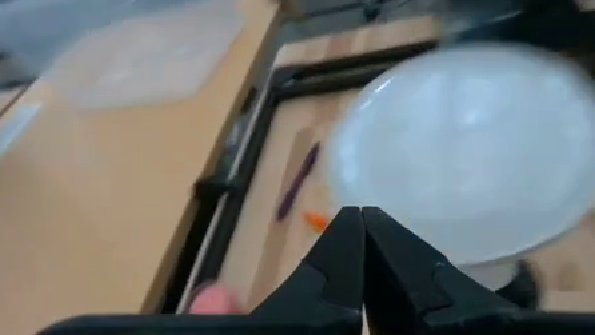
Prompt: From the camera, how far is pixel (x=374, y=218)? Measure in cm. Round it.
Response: around 9 cm

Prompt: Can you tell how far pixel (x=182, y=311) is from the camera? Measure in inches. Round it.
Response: around 21 in

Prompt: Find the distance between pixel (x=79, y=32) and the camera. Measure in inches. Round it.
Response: around 30 in

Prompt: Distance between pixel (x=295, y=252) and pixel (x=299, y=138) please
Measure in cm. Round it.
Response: around 20 cm

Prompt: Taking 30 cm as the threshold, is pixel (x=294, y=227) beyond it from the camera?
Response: yes

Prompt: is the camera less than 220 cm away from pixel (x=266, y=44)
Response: yes

